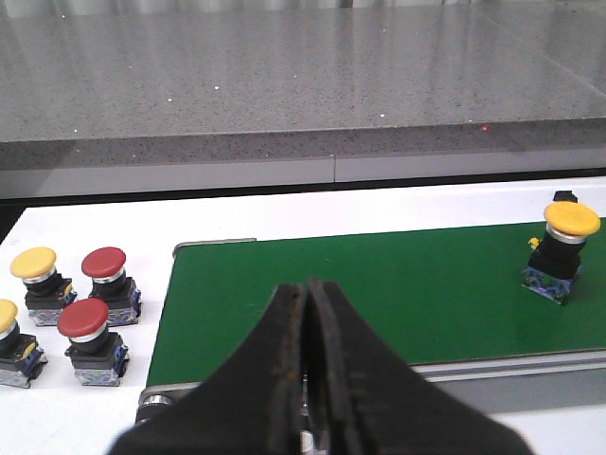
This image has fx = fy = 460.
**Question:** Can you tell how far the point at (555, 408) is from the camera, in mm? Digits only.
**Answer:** 375

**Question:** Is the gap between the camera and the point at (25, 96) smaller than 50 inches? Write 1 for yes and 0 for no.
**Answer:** 1

